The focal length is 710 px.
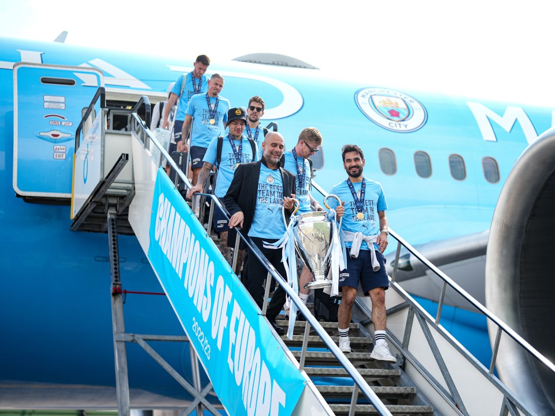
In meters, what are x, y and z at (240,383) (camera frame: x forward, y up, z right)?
(4.32, -1.07, -0.22)

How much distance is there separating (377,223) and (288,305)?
0.90m

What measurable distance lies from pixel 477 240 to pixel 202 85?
133 inches

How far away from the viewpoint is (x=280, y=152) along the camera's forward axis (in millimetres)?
4781

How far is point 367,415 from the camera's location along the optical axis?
15.7ft

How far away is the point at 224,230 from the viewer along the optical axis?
203 inches

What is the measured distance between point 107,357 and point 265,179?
3.79m

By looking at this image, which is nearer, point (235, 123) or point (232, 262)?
point (232, 262)

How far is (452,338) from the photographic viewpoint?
16.9 ft

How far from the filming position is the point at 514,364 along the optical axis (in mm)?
5879

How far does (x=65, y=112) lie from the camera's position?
299 inches

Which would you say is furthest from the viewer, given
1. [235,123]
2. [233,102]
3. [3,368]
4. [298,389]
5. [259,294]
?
[233,102]

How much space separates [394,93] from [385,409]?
7566 millimetres

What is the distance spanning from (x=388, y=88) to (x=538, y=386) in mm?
5675

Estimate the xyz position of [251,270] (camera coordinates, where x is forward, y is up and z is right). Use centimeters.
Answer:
(457, -40, -17)

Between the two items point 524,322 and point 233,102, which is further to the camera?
point 233,102

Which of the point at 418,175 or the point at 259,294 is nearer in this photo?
the point at 259,294

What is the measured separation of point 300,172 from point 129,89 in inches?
150

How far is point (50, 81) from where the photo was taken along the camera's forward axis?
25.0ft

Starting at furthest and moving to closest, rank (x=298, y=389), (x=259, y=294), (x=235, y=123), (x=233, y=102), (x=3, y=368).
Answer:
(x=233, y=102), (x=3, y=368), (x=235, y=123), (x=259, y=294), (x=298, y=389)

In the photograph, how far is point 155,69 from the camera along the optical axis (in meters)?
8.89

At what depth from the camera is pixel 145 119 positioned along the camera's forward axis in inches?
265

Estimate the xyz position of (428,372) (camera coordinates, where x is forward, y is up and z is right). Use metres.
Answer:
(5.21, -1.21, 1.11)
